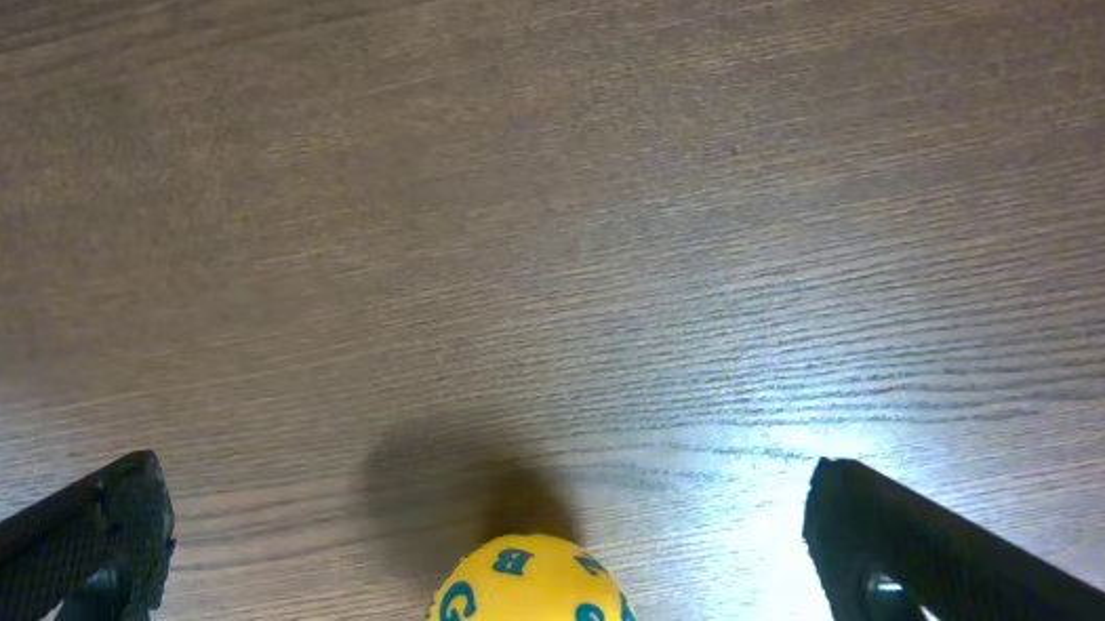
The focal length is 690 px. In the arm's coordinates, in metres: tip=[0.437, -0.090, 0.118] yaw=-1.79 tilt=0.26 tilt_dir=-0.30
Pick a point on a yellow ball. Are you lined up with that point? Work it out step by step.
Yellow ball: pixel (529, 579)
Spot straight below the gripper: (490, 282)
Gap right in the image ≈ 0.011 m
Gap up in the image ≈ -0.076 m
Image right, in the arm's axes = (cos(yaw), sin(yaw)) = (cos(-1.79), sin(-1.79)) = (-0.217, -0.976)
Image up, in the arm's axes = (-sin(yaw), cos(yaw)) = (0.976, -0.217)
Move = gap right * image right + gap up * image up = 0.011 * (-0.217, -0.976) + (-0.076) * (0.976, -0.217) = (-0.077, 0.006) m
Target = tip + move = (0.437, -0.090) + (-0.077, 0.006) = (0.360, -0.084) m
Distance to move = sqrt((-0.077)^2 + 0.006^2) = 0.077 m
Lined up (within 0.02 m)? 0.077 >= 0.02, so no
